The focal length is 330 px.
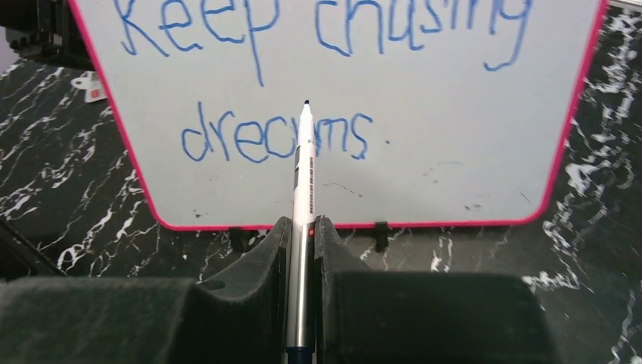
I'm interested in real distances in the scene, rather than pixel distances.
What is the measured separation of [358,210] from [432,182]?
0.079m

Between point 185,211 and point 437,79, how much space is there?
0.957ft

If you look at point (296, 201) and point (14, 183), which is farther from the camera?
point (14, 183)

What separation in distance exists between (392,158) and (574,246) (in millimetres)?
222

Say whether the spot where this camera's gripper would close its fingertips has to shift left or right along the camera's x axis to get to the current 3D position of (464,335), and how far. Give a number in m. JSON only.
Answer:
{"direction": "right", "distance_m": 0.021}

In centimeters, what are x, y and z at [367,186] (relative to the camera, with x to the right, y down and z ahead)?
(4.6, 0.1, 32.9)

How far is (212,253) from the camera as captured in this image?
15.28 inches

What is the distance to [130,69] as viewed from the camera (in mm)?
291

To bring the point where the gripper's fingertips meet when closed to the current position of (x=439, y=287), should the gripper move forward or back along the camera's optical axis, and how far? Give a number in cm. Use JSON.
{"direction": "back", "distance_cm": 11.5}

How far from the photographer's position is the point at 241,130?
31.1 centimetres

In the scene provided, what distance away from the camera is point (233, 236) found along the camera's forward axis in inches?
14.36

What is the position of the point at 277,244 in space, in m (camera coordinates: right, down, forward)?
(-0.015, 0.020, 0.109)

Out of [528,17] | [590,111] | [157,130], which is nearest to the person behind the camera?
[528,17]

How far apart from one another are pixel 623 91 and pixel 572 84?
0.228m

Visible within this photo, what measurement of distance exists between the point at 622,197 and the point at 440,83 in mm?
265

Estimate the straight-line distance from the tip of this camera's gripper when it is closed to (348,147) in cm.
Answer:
17.3

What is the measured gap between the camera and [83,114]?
50.2 cm

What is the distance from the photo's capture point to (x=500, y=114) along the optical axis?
283 mm

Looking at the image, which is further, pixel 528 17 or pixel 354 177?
pixel 354 177

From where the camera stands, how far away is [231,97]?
296 mm

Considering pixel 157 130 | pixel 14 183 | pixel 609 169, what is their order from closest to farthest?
pixel 157 130
pixel 609 169
pixel 14 183

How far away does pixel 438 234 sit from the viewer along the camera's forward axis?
366mm

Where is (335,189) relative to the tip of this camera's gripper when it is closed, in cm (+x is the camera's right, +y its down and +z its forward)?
(2.1, -1.3, 18.6)

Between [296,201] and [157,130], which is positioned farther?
[157,130]

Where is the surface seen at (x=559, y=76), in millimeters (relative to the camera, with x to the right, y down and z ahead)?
(193, -88, 264)

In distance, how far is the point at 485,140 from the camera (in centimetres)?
29.5

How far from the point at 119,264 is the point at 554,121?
1.591 feet
